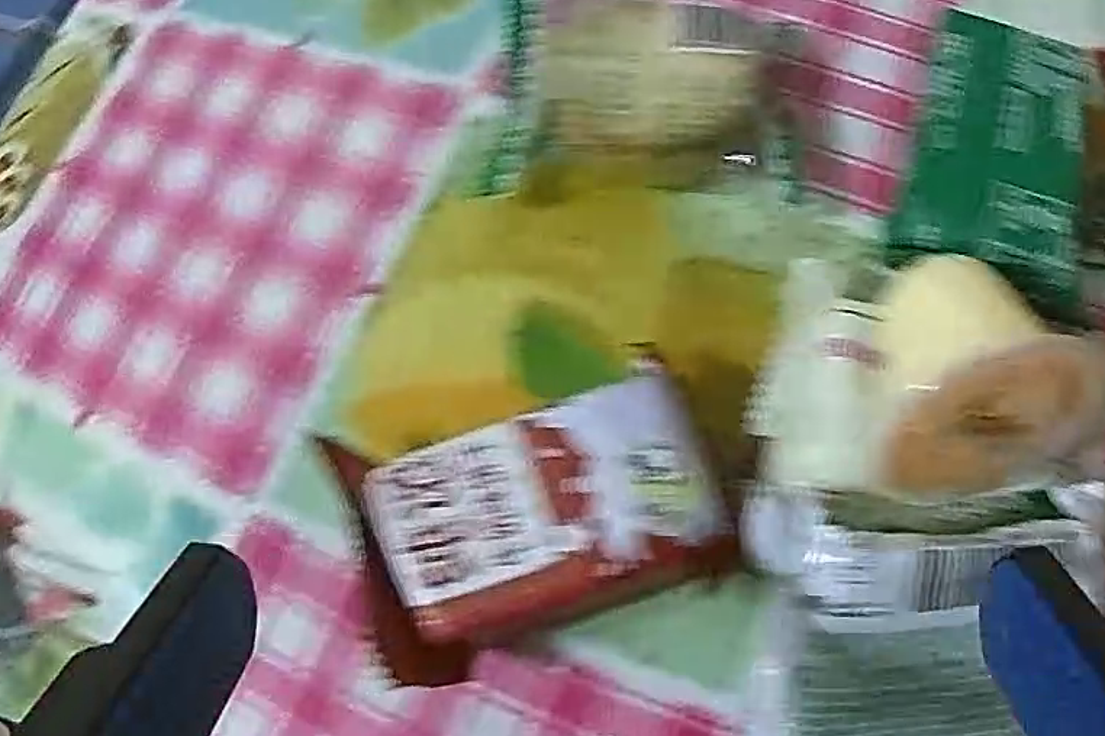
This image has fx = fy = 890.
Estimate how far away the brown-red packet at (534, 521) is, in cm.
17.5
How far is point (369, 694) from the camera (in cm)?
17.5
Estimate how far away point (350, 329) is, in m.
0.212
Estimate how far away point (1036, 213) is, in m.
0.183
